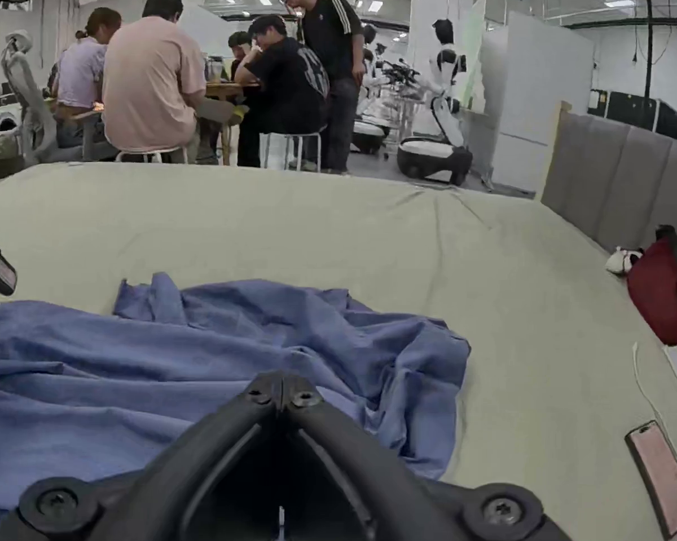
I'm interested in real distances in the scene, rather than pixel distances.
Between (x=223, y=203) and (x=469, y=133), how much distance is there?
3.444m

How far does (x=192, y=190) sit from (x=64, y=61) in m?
1.461

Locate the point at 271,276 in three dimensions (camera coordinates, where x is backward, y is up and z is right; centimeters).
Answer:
(-46.9, -1.0, -9.9)

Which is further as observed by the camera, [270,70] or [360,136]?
[360,136]

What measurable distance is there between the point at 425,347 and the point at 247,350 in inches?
6.89

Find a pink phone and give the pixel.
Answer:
[663, 479]

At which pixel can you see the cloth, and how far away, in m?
(155,373), 0.256 m

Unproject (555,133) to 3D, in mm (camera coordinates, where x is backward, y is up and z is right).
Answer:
(-921, 450, 796)

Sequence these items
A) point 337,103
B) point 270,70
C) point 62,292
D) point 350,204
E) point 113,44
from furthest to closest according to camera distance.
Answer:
point 337,103
point 270,70
point 113,44
point 350,204
point 62,292

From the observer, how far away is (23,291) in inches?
12.59

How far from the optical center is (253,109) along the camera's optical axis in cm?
183.0

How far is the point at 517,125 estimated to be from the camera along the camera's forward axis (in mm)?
2593

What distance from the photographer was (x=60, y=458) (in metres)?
0.162

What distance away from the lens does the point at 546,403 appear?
31.6cm

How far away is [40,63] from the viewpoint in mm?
3524

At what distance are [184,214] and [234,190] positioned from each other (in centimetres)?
18.9

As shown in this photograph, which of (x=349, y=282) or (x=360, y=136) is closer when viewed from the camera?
(x=349, y=282)

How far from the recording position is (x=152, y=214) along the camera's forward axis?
59.4 cm

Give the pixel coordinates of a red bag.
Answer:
[673,291]

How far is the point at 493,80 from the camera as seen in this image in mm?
2684
